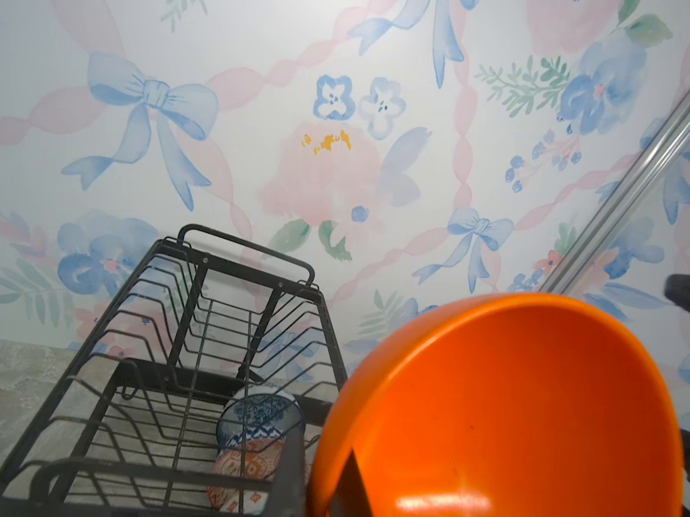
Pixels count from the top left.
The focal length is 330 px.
**Which has the larger depth value, the point at column 623, row 219 or the point at column 562, row 358?**
point at column 623, row 219

**Please tell me the depth of the point at column 540, row 485 as seen from the camera. Answer in mm. Just the number.**
121

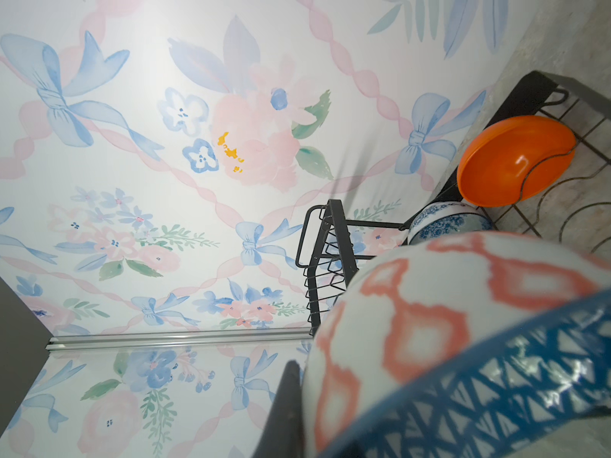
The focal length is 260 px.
**Which has the larger depth value, the point at column 476, row 152 or the point at column 437, row 42?**
point at column 437, row 42

**Please tell me the depth of the point at column 252, row 208 as seen from the camera. Answer in mm. Just the number.**
542

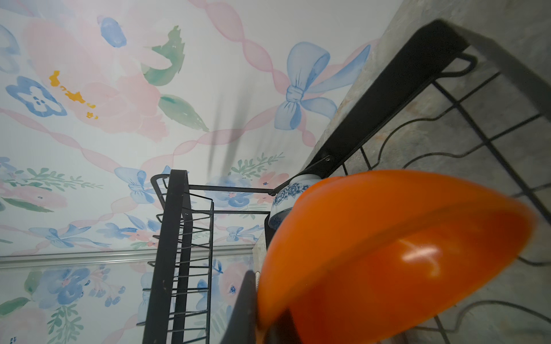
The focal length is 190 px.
**Which has the larger depth value, the point at column 221, row 268 or the point at column 152, row 304?**
point at column 221, row 268

**Please tell me the depth of the point at column 336, row 148 as seen from the camera. Answer in mm. Just the number.**
241

